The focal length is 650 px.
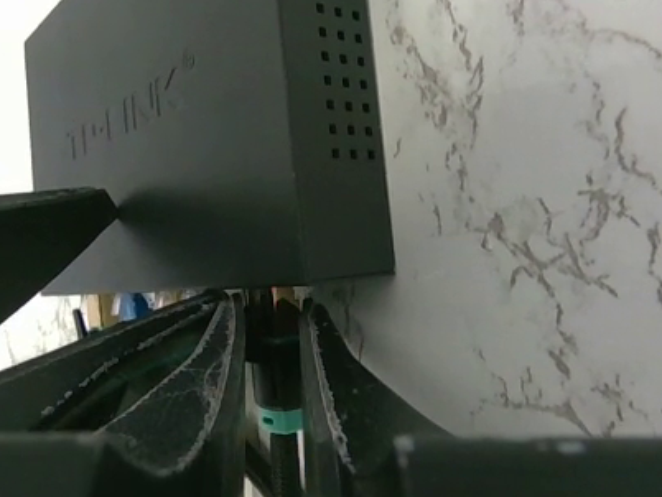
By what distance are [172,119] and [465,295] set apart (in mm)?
82

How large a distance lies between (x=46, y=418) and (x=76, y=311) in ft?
0.525

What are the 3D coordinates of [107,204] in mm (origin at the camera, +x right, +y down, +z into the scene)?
(-63, -12, 179)

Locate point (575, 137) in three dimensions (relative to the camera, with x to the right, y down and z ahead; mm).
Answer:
(40, -18, 107)

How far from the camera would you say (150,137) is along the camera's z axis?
0.540ft

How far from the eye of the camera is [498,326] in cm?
12.1

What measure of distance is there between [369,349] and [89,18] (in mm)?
131

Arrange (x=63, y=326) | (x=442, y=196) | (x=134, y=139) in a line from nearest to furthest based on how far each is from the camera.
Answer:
(x=442, y=196), (x=134, y=139), (x=63, y=326)

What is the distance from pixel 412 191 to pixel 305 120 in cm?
2.7

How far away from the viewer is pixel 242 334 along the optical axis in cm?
12.4

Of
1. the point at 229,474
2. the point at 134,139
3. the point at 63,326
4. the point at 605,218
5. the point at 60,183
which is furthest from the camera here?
the point at 63,326

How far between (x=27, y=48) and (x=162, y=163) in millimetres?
115

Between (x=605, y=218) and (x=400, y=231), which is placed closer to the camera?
(x=605, y=218)

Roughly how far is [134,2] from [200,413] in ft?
0.412

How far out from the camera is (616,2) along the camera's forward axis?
10.1 centimetres

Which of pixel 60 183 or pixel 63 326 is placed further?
pixel 63 326

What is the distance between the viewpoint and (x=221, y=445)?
7.3 centimetres

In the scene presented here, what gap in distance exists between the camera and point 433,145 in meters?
0.129

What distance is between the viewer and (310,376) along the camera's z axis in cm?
10.1

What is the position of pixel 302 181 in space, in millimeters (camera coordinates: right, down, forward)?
(-6, -13, 122)

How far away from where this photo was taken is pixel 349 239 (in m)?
0.129

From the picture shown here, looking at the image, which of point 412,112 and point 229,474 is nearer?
point 229,474

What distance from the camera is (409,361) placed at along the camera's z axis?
137 mm
